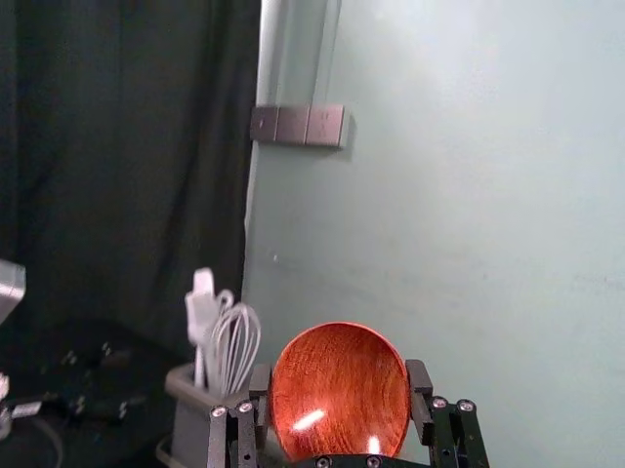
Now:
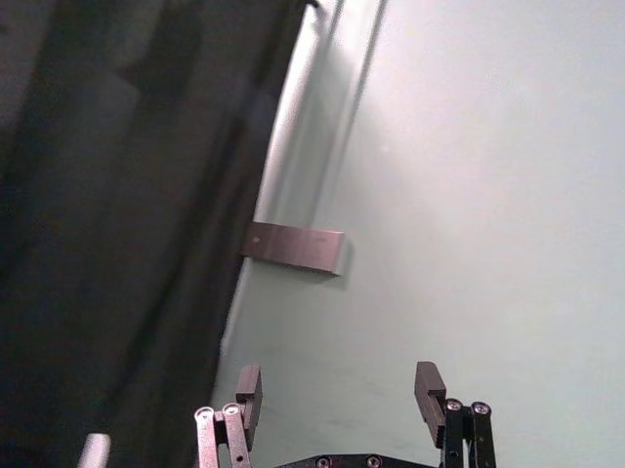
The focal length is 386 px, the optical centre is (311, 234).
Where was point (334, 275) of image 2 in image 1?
[338, 149]
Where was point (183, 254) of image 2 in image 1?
[196, 144]
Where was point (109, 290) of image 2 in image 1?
[138, 183]
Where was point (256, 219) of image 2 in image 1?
[258, 104]
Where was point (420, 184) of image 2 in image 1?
[415, 50]
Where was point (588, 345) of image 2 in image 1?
[560, 182]
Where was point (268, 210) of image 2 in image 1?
[268, 90]
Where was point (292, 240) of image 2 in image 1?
[295, 119]
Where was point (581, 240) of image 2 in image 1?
[563, 90]
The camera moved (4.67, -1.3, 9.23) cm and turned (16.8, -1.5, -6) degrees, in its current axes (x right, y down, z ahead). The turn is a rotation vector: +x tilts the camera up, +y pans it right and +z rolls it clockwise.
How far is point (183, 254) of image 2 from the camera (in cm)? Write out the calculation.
In image 1: (196, 144)
Lens distortion: small
Corrected for the turn = (196, 144) rotated by (-16.8, 1.5, 6) degrees = (214, 248)
Disparity in x = 214 - 183 = 31 px
Pixels from centre = 214 - 311 = -97 px
Depth = (focal length · move right - pixels from centre · move ahead) / disparity = (386 · 4.67 - (-97) · 9.23) / 31 = (1802.62 - (-895.31)) / 31 = 2697.93 / 31 = 87.0 cm
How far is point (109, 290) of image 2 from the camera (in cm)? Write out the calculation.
In image 1: (138, 183)
Lens distortion: small
Corrected for the turn = (138, 183) rotated by (-16.8, 1.5, 6) degrees = (151, 280)
Disparity in x = 151 - 109 = 42 px
Pixels from centre = 151 - 311 = -160 px
Depth = (focal length · move right - pixels from centre · move ahead) / disparity = (386 · 4.67 - (-160) · 9.23) / 42 = (1802.62 - (-1476.8)) / 42 = 3279.42 / 42 = 78.1 cm
